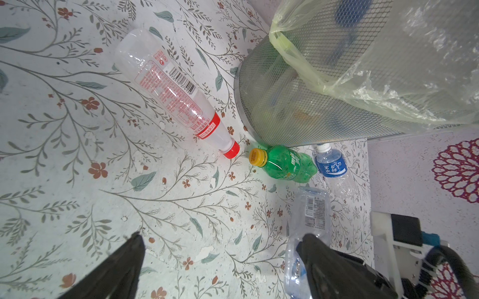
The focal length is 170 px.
gripper opening for the white bottle at (142, 61):
48 mm.
camera-nearest of the green bottle at (287, 164) and the white bottle at (142, 61):
The white bottle.
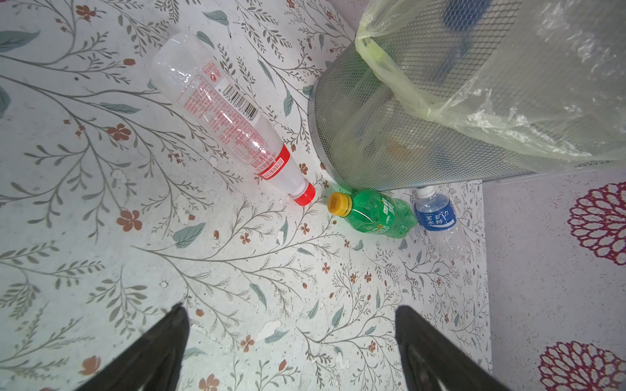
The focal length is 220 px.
gripper opening for the green bottle at (377, 213):
58 mm.
camera-nearest of the green bottle at (377, 213) and the white bottle at (187, 76):
The white bottle.
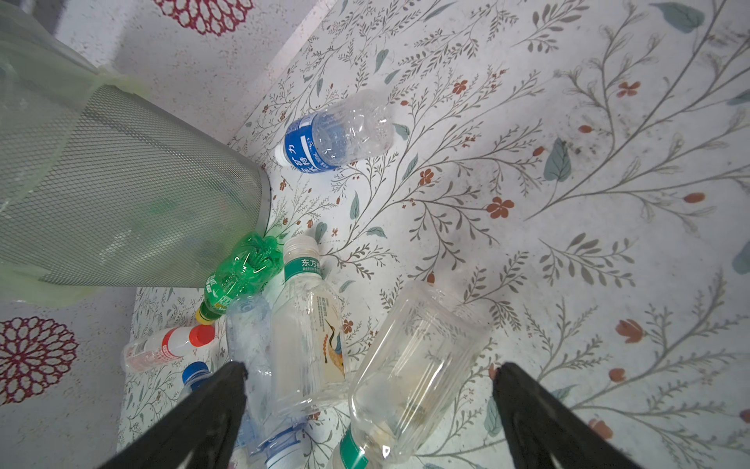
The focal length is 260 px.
camera-nearest of the red cap and the green bottle:
The green bottle.
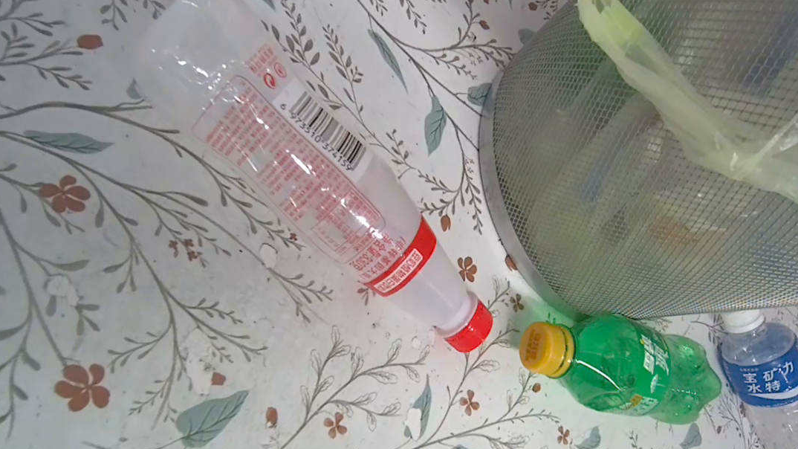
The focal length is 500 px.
camera-nearest of the white bottle at (210, 71) and the green bottle at (631, 369):
The white bottle.
